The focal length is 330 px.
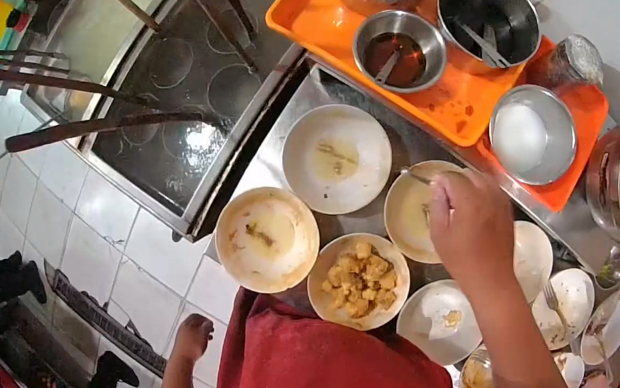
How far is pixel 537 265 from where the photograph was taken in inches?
18.66

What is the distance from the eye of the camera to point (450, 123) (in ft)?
1.34

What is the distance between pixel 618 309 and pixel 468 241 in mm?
569

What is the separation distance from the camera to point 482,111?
1.341 feet

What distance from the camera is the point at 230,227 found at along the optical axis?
1.659ft

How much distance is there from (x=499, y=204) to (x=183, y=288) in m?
1.45

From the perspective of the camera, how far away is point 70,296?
148.1 centimetres

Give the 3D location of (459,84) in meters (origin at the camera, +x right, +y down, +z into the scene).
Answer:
(0.200, -0.159, 0.412)

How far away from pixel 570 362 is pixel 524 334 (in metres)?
0.46

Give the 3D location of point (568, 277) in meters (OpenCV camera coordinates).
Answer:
(0.506, 0.154, 0.495)

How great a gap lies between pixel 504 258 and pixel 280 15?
0.42 metres

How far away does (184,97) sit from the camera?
1.843 feet

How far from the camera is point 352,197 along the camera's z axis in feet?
1.61

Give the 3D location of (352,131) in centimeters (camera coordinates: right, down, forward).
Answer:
(6.3, -9.7, 50.6)

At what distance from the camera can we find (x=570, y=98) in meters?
0.39

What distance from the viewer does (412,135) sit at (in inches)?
20.25
